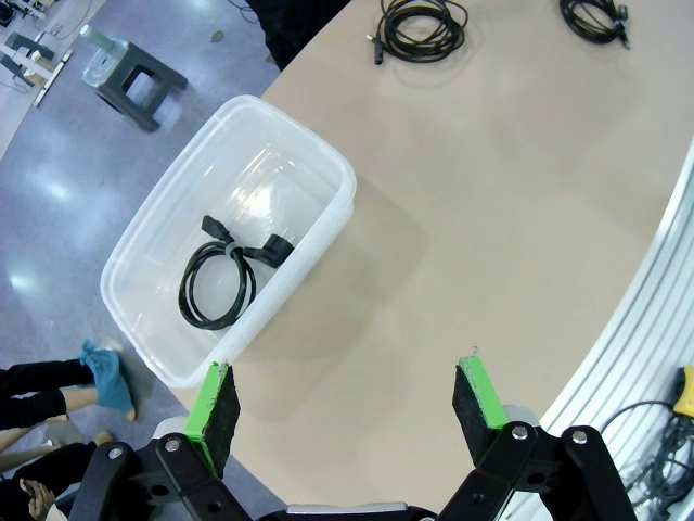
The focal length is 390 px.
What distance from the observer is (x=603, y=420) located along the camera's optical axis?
0.526m

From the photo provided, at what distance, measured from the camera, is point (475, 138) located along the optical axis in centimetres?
49.3

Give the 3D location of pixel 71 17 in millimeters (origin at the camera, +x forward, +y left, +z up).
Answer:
(2219, 2309, 2095)

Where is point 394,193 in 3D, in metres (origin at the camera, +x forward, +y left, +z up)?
(0.507, -0.063, 0.096)

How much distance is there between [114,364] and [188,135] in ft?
3.617

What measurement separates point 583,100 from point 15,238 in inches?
114.45

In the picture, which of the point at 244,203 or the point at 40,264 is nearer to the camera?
the point at 244,203

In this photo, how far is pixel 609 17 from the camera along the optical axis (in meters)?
0.465

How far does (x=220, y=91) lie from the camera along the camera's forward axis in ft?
5.468

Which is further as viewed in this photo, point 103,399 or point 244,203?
point 103,399

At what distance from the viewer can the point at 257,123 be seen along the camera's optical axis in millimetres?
481

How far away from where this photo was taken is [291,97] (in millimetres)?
565

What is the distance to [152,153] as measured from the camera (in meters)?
1.708

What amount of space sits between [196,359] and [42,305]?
1.989m

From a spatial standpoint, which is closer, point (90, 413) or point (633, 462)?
point (633, 462)

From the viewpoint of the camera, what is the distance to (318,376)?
49.6 cm

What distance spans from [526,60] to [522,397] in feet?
1.570
